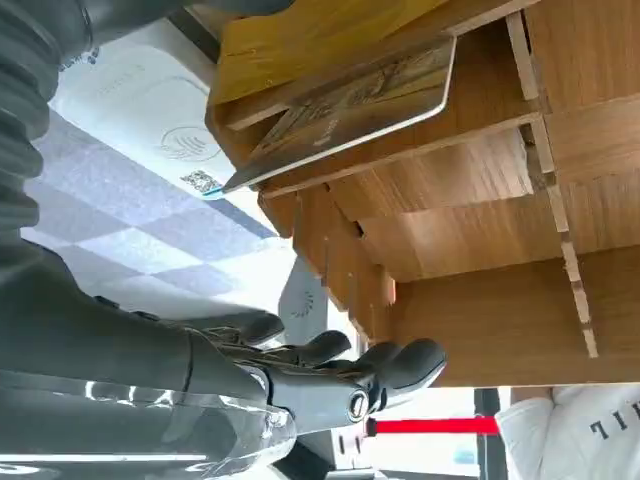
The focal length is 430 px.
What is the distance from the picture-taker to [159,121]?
0.214 meters

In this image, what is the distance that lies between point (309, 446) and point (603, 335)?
45.18 inches

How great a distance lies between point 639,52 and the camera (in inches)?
4.81

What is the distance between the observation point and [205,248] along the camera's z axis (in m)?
2.269

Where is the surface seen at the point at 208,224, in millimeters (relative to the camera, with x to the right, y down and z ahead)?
(-516, -72, 2023)

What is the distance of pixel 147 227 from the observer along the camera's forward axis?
6.787 feet

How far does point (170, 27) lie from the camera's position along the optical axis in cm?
17.6

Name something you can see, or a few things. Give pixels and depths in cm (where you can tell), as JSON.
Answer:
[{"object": "card", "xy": [346, 105]}, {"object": "white sensor", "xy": [140, 111], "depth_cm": 20.8}]

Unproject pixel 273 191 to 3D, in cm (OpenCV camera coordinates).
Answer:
(-1.8, -1.9, 16.9)

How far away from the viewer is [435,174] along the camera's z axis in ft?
0.588

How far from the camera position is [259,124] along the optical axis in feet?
0.536

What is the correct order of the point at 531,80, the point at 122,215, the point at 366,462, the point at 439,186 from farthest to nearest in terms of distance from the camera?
the point at 122,215, the point at 366,462, the point at 439,186, the point at 531,80

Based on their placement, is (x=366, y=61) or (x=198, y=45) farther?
(x=198, y=45)

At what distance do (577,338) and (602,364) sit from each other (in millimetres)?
15

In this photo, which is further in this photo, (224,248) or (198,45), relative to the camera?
(224,248)

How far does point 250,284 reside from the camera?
8.974 ft

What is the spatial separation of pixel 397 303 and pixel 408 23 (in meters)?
0.169
